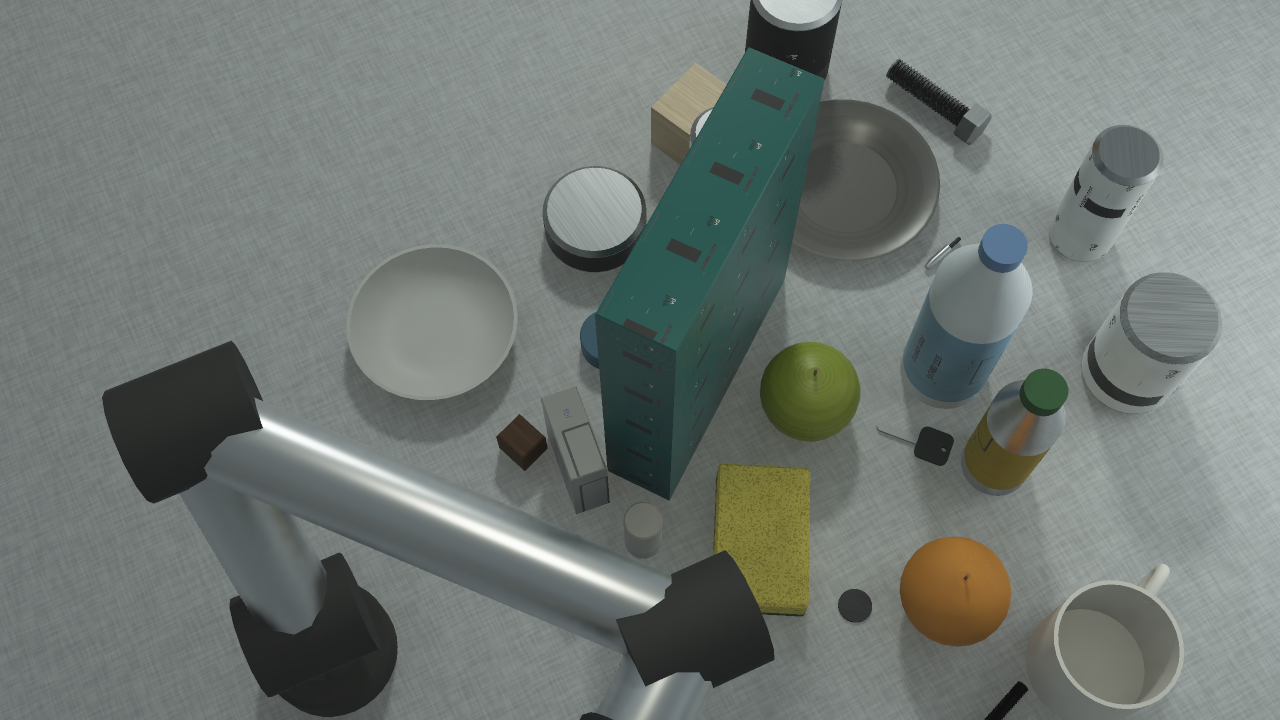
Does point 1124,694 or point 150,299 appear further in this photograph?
point 150,299

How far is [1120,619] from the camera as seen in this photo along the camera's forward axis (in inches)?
41.90

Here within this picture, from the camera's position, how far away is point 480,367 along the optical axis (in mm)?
1144

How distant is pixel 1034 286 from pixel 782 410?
25.8 centimetres

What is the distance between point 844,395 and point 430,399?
31.9cm

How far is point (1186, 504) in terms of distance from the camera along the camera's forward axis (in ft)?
3.639

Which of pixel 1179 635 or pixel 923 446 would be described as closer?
pixel 1179 635

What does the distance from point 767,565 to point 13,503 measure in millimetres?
583

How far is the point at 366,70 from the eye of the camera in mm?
1266

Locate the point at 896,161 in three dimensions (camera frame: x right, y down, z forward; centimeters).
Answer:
(21.7, -16.8, 122.0)

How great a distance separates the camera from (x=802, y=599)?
105.2 centimetres

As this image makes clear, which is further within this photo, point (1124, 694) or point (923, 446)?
point (923, 446)

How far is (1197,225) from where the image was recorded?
1203 mm

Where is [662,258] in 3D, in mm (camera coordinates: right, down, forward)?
(14, -61, 865)

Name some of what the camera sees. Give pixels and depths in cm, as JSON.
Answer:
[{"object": "box", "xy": [704, 272], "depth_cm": 86.1}, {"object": "sponge", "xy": [766, 532], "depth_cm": 107.1}]

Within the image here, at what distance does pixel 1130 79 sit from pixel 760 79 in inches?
19.60

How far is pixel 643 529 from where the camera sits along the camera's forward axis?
104.6cm

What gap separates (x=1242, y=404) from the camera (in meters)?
1.141
